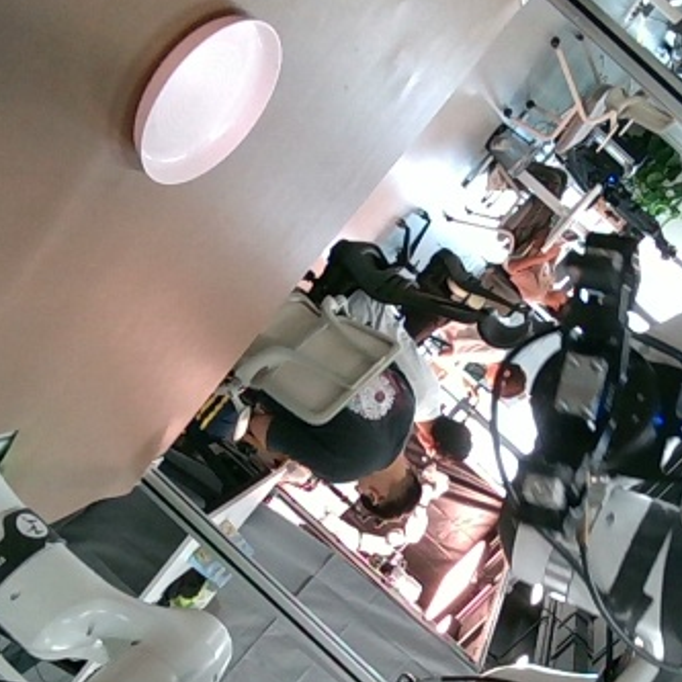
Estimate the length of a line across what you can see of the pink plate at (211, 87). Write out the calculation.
Actual size ≈ 18.0 cm
Edges: (142, 160), (274, 28)
Apparent size = √((274 - 142)² + (160 - 28)²) = 187 px
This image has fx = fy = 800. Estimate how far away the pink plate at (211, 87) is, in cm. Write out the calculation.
Distance = focal length × actual size / apparent size = 800 × 18.0 / 187 = 77.0 cm
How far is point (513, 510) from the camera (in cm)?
50.8
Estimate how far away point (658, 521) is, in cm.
47.1
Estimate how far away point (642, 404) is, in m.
0.483
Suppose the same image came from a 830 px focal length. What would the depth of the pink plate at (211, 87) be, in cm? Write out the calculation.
Distance = focal length × actual size / apparent size = 830 × 18.0 / 187 = 79.9 cm
